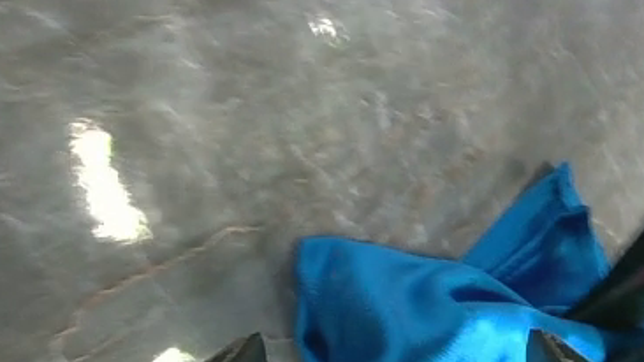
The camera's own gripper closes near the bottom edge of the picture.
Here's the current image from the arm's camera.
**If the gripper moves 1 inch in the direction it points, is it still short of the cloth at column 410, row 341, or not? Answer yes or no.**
No

